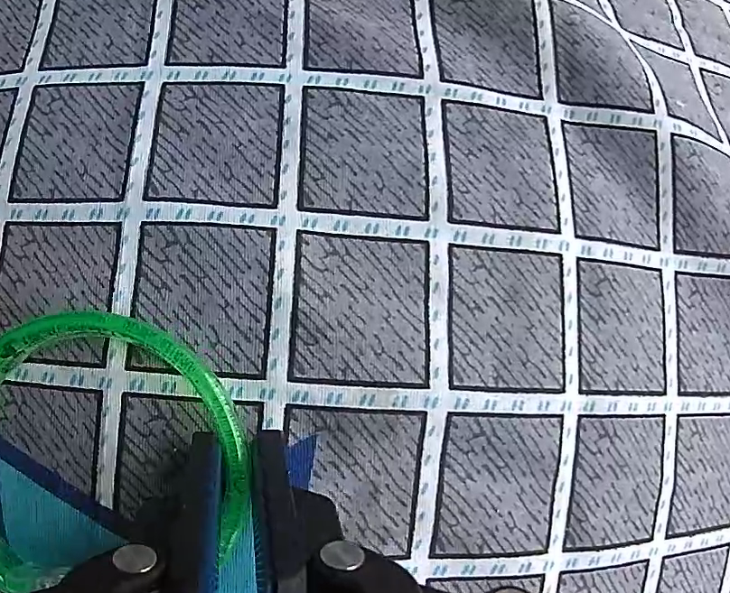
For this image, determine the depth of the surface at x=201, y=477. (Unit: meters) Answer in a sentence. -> The surface at x=201, y=477 is at a depth of 0.10 m.
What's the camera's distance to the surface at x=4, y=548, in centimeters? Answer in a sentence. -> From the lens, the surface at x=4, y=548 is about 11 cm away.
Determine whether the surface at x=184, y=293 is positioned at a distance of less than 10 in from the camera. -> yes
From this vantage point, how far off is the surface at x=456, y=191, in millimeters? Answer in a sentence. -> In camera coordinates, the surface at x=456, y=191 has a depth of 156 mm.
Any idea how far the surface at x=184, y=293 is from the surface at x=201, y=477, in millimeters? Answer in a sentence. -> The distance of the surface at x=184, y=293 from the surface at x=201, y=477 is about 54 mm.
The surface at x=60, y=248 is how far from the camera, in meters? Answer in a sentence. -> The surface at x=60, y=248 has a depth from the camera of 0.13 m.
